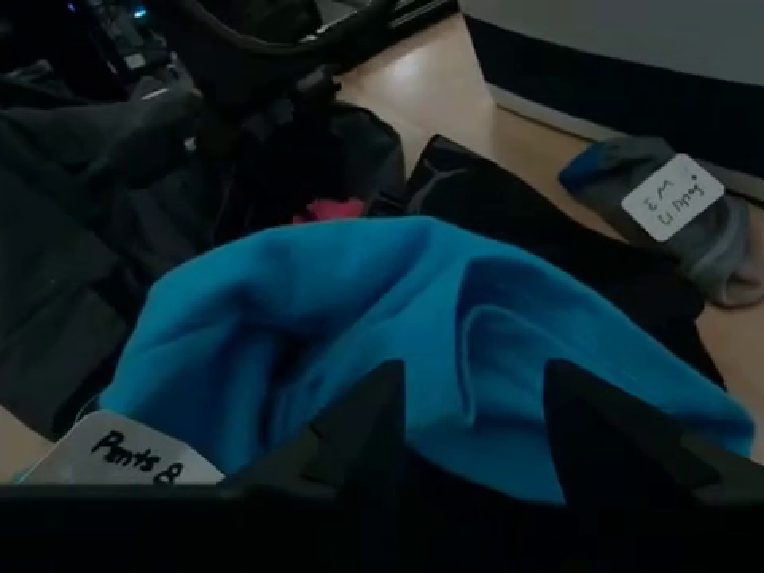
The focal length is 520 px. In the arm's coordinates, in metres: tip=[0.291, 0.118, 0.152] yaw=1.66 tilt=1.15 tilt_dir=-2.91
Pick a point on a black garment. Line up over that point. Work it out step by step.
Black garment: at (463, 191)
Spot straight below the gripper: (520, 485)
Offset right in the image: about -0.009 m
Offset up in the image: about 0.134 m
Image right, in the arm's axes = (cos(yaw), sin(yaw)) = (cos(1.66), sin(1.66)) = (-0.089, 0.996)
Image up, in the arm's axes = (-sin(yaw), cos(yaw)) = (-0.996, -0.089)
Move = offset right * image right + offset up * image up = -0.009 * (-0.089, 0.996) + 0.134 * (-0.996, -0.089) = (-0.133, -0.021) m
Target = tip + move = (0.291, 0.118) + (-0.133, -0.021) = (0.158, 0.097) m
Length of the move = sqrt((-0.133)^2 + (-0.021)^2) = 0.135 m
Lined up before moving (within 0.02 m)? 0.135 >= 0.02, so no
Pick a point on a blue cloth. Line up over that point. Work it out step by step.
Blue cloth: at (379, 288)
Spot straight below the gripper: (520, 485)
Offset right in the image: about -0.033 m
Offset up in the image: about 0.050 m
Image right, in the arm's axes = (cos(yaw), sin(yaw)) = (cos(1.66), sin(1.66)) = (-0.089, 0.996)
Image up, in the arm's axes = (-sin(yaw), cos(yaw)) = (-0.996, -0.089)
Move = offset right * image right + offset up * image up = -0.033 * (-0.089, 0.996) + 0.050 * (-0.996, -0.089) = (-0.047, -0.037) m
Target = tip + move = (0.291, 0.118) + (-0.047, -0.037) = (0.244, 0.081) m
Length of the move = sqrt((-0.047)^2 + (-0.037)^2) = 0.060 m
Lined up before moving (within 0.02 m)? 0.060 >= 0.02, so no
